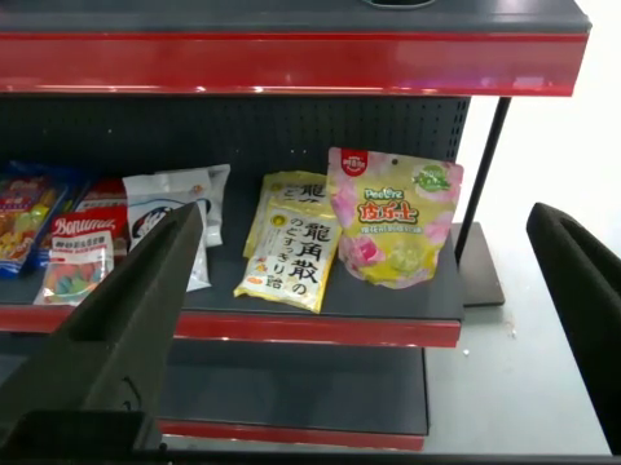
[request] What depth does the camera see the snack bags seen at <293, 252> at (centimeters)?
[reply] Around 66.3 cm.
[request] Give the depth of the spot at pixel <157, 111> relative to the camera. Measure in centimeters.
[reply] Looks like 72.6 cm.
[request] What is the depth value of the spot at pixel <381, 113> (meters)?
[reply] Somewhere near 0.687 m.
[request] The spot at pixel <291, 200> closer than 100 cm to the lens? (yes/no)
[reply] yes
